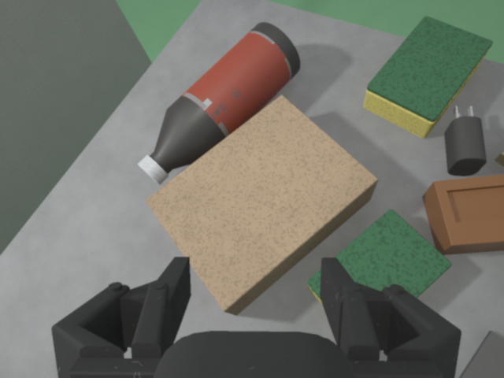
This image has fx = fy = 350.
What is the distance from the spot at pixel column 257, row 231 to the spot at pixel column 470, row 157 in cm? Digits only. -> 19.5
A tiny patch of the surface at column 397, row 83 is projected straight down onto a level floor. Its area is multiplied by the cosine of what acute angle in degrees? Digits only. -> 0
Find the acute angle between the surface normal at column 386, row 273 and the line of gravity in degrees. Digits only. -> 0
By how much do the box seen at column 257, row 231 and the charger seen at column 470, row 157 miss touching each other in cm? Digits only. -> 7.5
